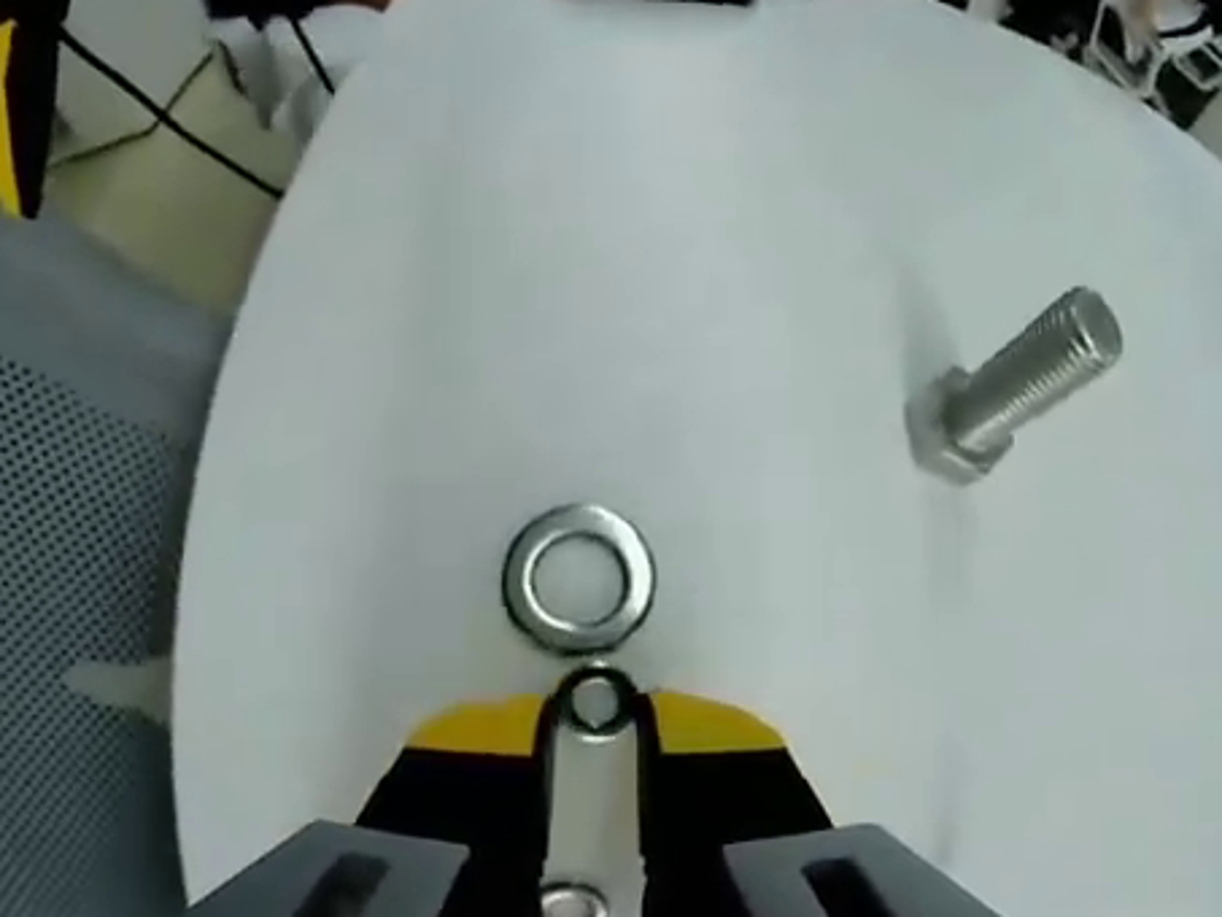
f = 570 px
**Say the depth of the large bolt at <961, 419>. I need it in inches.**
Looks like 4.9 inches.

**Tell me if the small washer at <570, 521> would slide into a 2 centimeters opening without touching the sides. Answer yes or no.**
no

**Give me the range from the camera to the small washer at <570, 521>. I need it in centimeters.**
Its depth is about 13.8 centimeters.

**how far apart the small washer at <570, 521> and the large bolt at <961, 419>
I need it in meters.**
About 0.106 meters.

